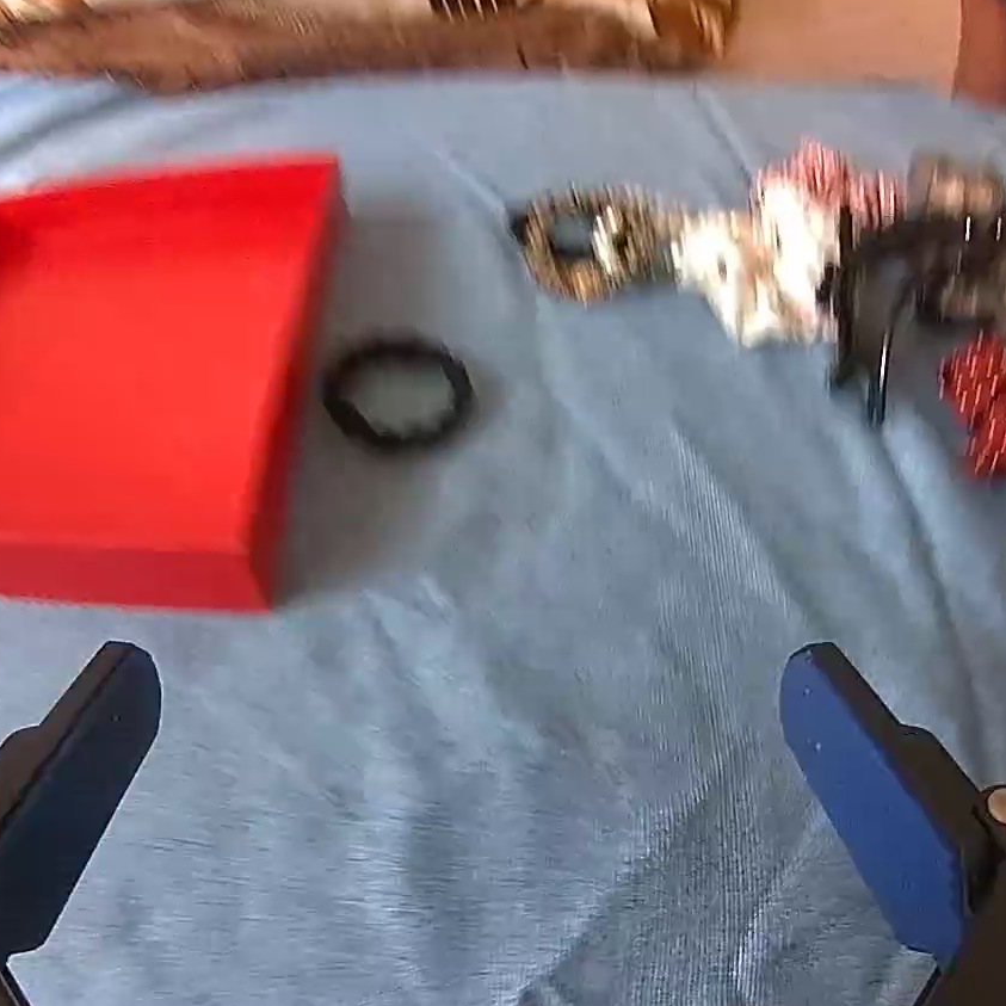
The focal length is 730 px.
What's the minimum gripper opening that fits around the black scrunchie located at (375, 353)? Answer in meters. 0.057 meters
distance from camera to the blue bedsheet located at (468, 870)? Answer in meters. 0.156 meters
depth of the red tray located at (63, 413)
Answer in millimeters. 266 millimeters
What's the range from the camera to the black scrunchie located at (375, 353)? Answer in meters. 0.292 meters
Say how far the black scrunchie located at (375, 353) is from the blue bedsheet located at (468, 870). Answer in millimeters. 198 millimeters
